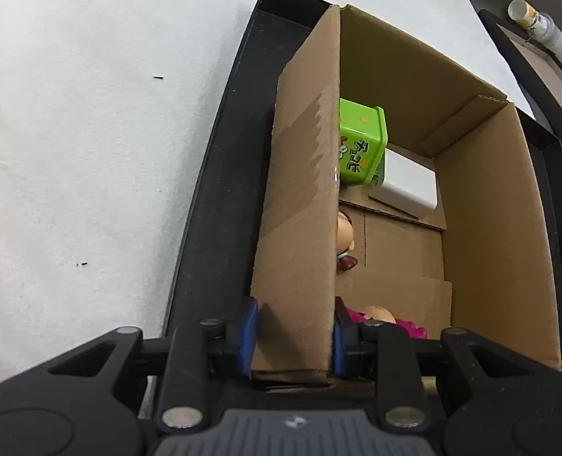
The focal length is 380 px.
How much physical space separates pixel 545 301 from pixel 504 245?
50 millimetres

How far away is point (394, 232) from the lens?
10.30 inches

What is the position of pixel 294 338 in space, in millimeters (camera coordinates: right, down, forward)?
(5, 39, 131)

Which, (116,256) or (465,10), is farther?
(465,10)

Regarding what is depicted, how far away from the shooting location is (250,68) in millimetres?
277

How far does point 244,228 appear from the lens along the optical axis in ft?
0.733

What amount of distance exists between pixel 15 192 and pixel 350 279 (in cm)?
20.7

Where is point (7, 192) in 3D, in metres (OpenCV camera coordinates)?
(-0.157, -0.019, 0.177)

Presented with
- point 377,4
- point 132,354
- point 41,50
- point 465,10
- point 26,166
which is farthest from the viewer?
point 465,10

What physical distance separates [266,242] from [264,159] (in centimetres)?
8.9

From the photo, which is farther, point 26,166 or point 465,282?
point 465,282

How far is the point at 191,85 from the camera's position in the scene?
25.2 centimetres

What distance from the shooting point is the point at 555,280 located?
1.118 feet

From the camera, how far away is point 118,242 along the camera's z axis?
0.194m

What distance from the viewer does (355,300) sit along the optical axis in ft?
0.733

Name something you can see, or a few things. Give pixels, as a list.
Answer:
- black tray [217,160]

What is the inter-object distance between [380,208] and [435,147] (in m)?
0.083

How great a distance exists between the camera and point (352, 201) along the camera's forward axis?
9.87 inches
